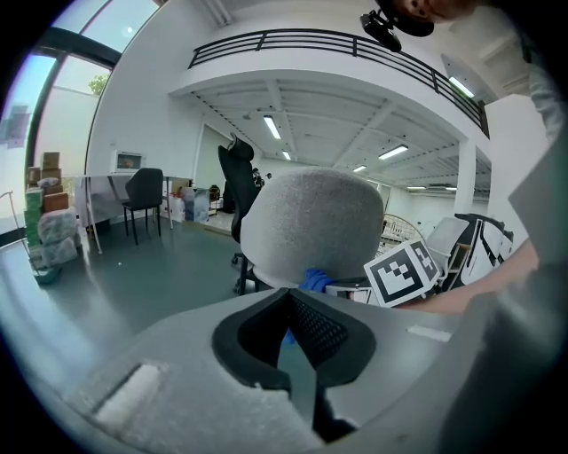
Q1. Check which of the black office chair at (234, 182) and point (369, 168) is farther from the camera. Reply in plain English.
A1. The more distant is point (369, 168).

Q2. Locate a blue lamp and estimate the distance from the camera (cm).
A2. No blue lamp in view, so I can't say.

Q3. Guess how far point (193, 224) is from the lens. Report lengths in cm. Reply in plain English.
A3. I'd say 210 cm.

